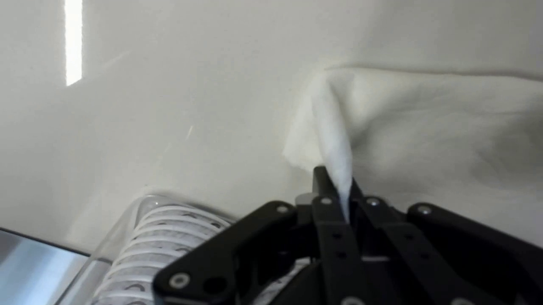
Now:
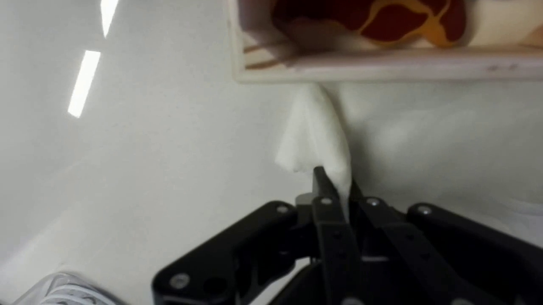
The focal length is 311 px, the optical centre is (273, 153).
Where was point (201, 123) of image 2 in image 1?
out of view
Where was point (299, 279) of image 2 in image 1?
on the gripper
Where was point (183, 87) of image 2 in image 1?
out of view
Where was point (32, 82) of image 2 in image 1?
out of view
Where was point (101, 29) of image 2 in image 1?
out of view
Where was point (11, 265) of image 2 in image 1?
[90, 202]
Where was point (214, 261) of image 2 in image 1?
on the gripper
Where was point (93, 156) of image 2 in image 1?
[161, 19]
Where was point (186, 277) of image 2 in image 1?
on the gripper
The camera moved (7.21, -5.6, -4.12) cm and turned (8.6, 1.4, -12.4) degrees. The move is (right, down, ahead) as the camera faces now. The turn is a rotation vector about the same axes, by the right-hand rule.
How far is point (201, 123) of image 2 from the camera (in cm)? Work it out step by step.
Same point in image 1: out of view, so can't triangulate
Depth ≈ 18.2 cm
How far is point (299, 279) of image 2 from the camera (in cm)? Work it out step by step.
Same point in image 1: it moves with the camera, so can't triangulate
Depth ≈ 8.8 cm
